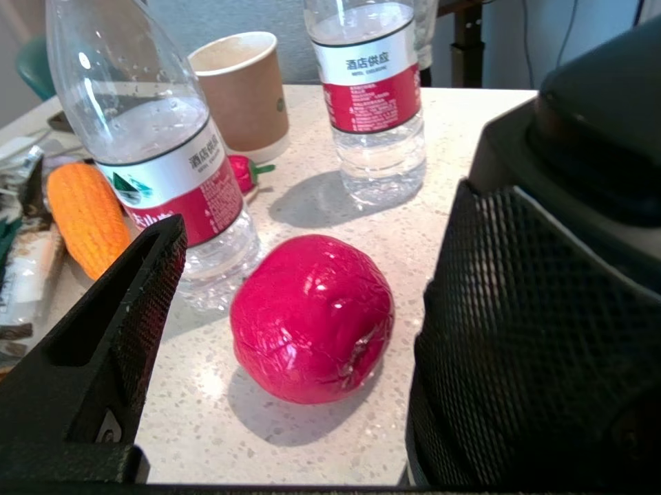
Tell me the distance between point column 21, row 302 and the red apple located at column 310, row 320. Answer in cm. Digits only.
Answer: 22.0
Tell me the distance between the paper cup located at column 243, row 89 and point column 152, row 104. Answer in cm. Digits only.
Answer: 17.2
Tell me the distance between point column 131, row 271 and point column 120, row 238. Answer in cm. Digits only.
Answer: 24.3
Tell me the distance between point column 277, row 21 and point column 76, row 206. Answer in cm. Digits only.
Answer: 31.0
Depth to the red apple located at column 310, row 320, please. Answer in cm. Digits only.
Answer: 18.8
